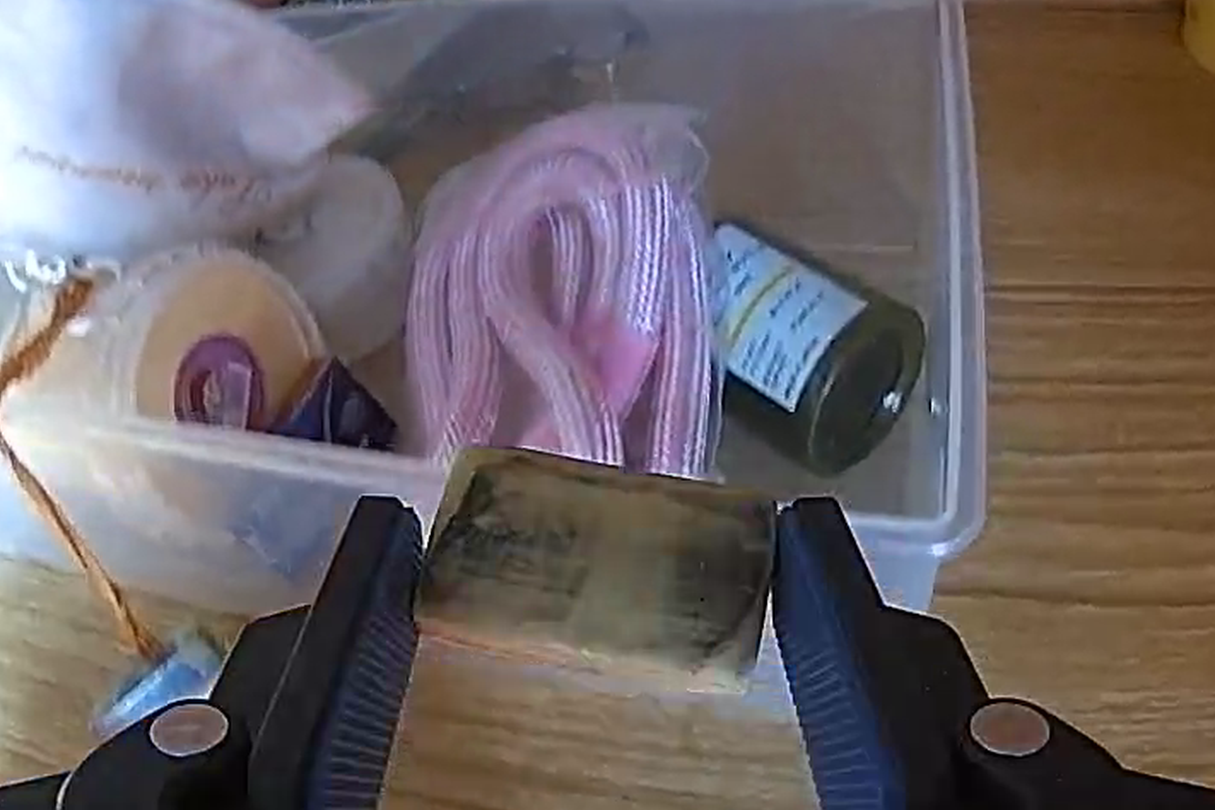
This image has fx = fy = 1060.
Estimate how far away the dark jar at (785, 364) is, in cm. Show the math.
Real span ≈ 3.7 cm
Endpoints: (753, 429), (832, 272)
Apparent span = √((832 − 753)² + (429 − 272)²) = 176 px
Depth = focal length × real span ÷ apparent span = 1060 × 3.7 ÷ 176 = 22.3 cm
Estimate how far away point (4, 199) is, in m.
0.225
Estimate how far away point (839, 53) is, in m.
0.263
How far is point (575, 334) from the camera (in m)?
0.217
